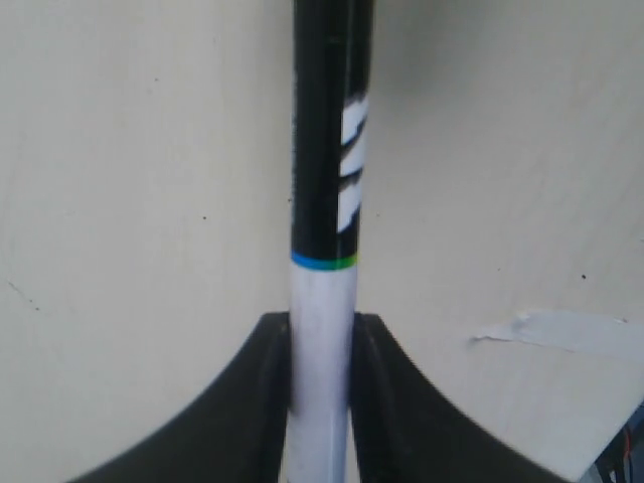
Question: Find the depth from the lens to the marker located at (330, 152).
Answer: about 8.5 cm

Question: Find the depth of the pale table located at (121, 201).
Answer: about 18.8 cm

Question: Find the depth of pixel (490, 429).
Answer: about 23.3 cm

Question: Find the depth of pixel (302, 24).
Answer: about 8.0 cm

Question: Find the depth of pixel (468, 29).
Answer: about 14.3 cm

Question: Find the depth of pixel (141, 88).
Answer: about 16.3 cm

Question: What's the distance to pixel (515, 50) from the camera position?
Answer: about 14.5 cm

